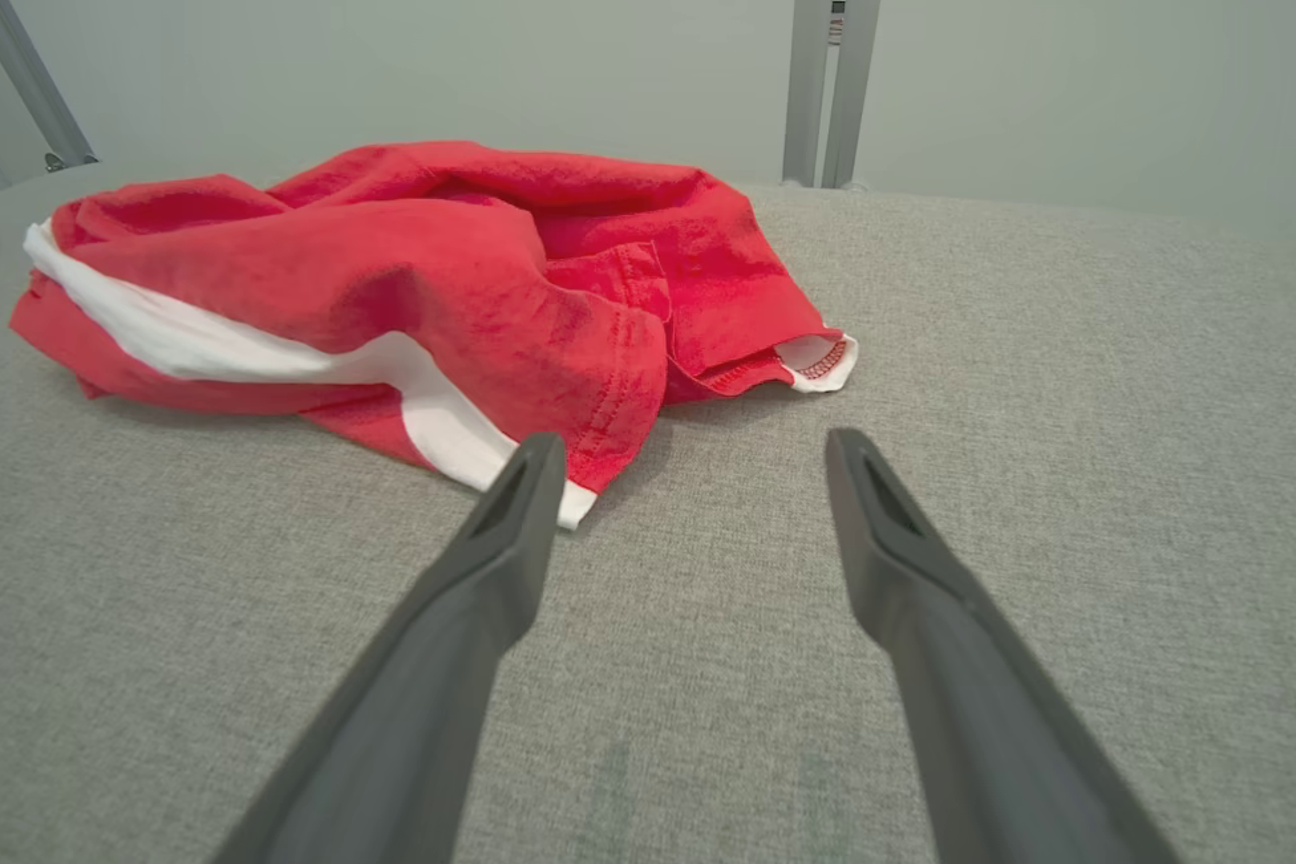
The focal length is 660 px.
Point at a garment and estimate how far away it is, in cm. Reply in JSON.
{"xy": [454, 297], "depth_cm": 19.4}
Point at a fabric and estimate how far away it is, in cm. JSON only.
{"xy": [1186, 410], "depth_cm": 24.2}
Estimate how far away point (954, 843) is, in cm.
6.2
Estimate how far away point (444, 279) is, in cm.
19.4
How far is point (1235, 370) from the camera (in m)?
0.261
